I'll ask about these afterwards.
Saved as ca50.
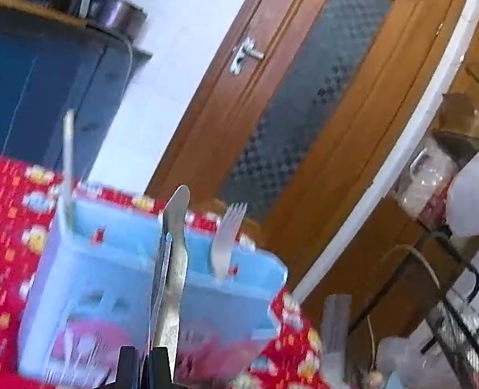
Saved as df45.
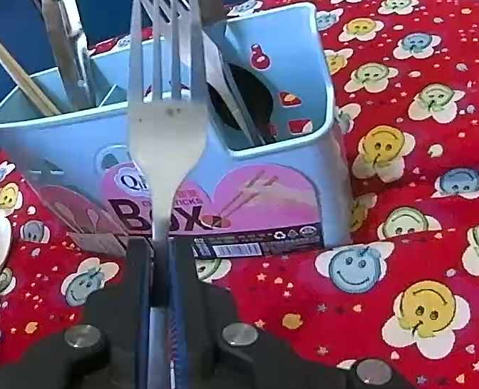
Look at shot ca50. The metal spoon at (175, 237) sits fifteen centimetres from the camera.
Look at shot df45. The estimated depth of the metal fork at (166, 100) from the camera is thirteen centimetres.
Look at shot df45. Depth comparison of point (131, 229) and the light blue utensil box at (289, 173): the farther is point (131, 229).
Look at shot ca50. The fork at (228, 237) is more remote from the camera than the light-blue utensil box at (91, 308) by nine centimetres.
